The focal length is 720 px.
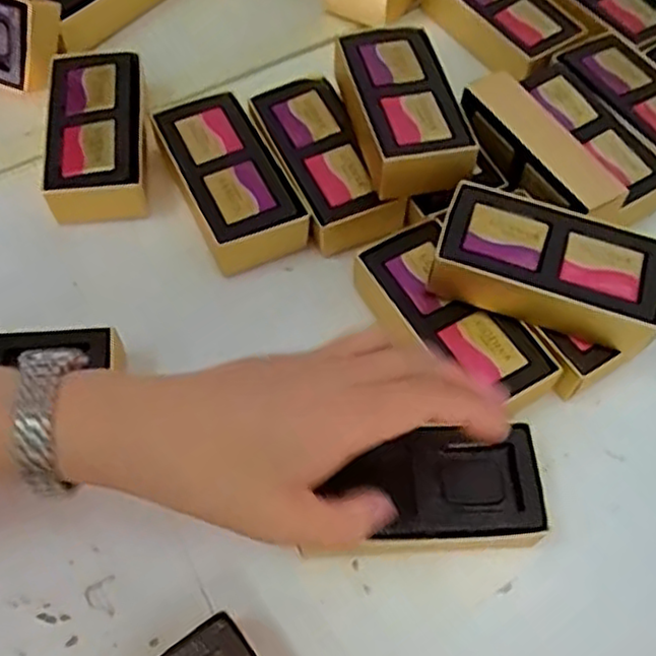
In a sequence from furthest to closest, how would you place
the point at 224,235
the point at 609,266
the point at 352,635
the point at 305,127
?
the point at 305,127 → the point at 224,235 → the point at 609,266 → the point at 352,635

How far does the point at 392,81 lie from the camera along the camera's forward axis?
419mm

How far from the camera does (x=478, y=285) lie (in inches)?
14.18

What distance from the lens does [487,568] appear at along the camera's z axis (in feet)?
1.108

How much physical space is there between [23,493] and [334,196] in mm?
227

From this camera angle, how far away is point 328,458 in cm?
26.1

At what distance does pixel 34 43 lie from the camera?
0.463 m

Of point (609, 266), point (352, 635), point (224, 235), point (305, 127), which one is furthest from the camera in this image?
point (305, 127)

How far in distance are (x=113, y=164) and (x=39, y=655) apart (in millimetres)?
263

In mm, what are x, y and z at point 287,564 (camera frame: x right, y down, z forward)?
(-19, 112, 336)

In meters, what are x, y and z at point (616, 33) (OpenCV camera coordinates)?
(0.202, -0.206, 0.502)

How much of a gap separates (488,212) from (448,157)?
40 mm

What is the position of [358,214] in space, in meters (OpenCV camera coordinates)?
(0.018, -0.065, 0.411)

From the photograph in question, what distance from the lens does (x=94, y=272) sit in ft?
1.380

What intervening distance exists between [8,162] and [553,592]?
0.409m

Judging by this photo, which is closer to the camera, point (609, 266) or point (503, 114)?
point (609, 266)

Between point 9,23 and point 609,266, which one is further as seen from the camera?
point 9,23

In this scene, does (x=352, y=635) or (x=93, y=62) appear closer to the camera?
(x=352, y=635)

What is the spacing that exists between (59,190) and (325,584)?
0.861ft

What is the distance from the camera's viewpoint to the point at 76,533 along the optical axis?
339 mm

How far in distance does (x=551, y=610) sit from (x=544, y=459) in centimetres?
7.3

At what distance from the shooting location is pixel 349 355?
0.939ft

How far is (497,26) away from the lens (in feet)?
1.669
